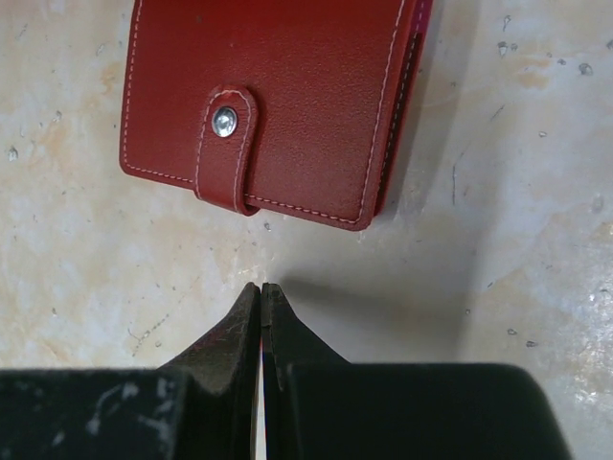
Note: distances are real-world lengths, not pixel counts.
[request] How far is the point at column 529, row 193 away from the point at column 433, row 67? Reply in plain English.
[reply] Around 46 mm, point to point.
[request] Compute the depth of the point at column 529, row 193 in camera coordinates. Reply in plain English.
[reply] 121 mm, roughly.
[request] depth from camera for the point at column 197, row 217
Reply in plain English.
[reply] About 167 mm from the camera.
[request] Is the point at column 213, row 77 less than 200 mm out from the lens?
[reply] yes
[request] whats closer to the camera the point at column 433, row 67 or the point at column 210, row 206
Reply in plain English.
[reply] The point at column 433, row 67, by the look of it.
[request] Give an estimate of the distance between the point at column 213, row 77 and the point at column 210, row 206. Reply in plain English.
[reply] About 51 mm, straight-line.
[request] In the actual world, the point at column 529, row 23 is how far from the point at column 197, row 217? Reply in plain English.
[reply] My estimate is 127 mm.
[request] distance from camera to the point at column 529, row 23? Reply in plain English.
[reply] Estimated at 118 mm.
